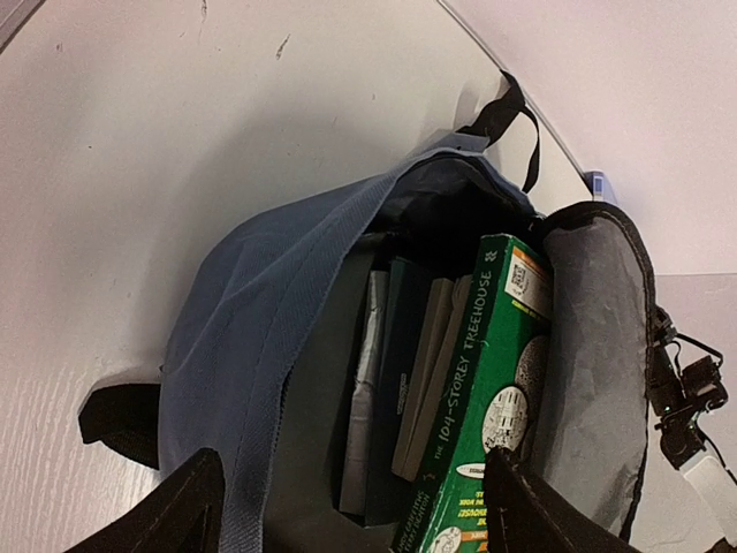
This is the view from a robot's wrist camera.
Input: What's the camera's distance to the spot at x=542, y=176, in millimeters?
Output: 451
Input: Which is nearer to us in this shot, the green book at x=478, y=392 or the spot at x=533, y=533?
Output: spot at x=533, y=533
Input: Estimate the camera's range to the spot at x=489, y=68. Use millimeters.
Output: 404
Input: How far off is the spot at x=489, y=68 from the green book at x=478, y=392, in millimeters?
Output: 377
